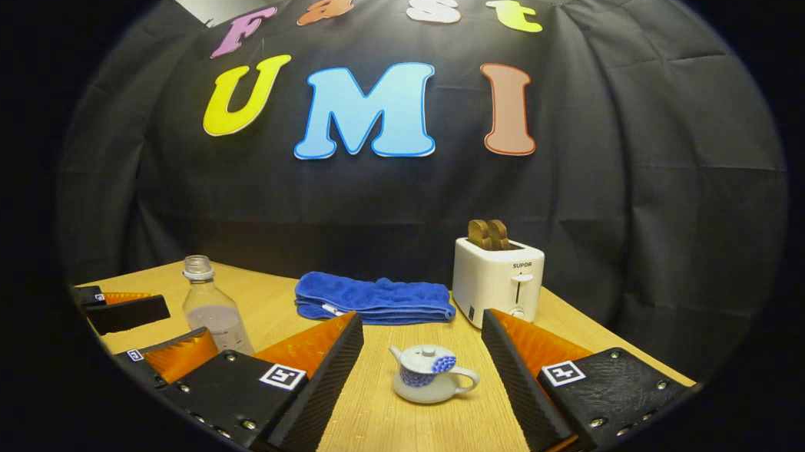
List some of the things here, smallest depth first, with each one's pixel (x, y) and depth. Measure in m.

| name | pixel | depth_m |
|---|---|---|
| small white teapot | [427, 374] | 0.190 |
| white toaster | [507, 281] | 0.355 |
| blue towel | [319, 295] | 0.430 |
| blue letter M | [397, 98] | 0.547 |
| brown letter I | [508, 135] | 0.585 |

